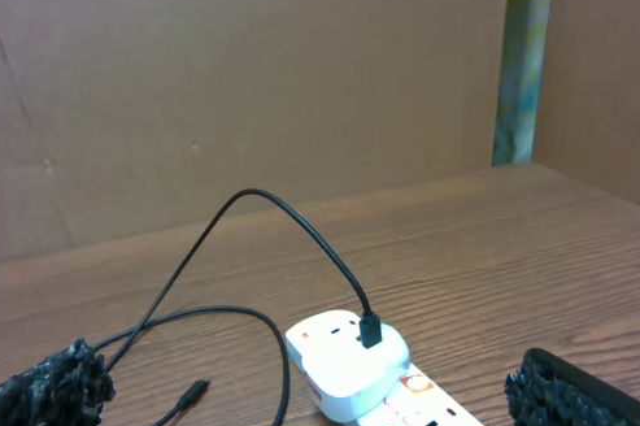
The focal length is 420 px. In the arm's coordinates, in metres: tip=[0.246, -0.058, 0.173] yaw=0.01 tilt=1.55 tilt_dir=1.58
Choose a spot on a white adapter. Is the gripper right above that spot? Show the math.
White adapter: pixel (352, 372)
Where the gripper would land: below the picture
Error right in the picture ~ 0.009 m
Error up in the picture ~ 0.124 m
Picture right, in the arm's axes = (cos(yaw), sin(yaw)) = (cos(0.01), sin(0.01)) = (1.000, 0.010)
Picture up, in the arm's axes = (-sin(yaw), cos(yaw)) = (-0.010, 1.000)
Move = error right * picture right + error up * picture up = 0.009 * (1.000, 0.010) + 0.124 * (-0.010, 1.000) = (0.008, 0.124) m
Target = tip + move = (0.246, -0.058) + (0.008, 0.124) = (0.254, 0.066) m
Distance to move = sqrt(0.008**2 + 0.124**2) = 0.124 m
Lined up (within 0.02 m)? 0.124 >= 0.02, so no
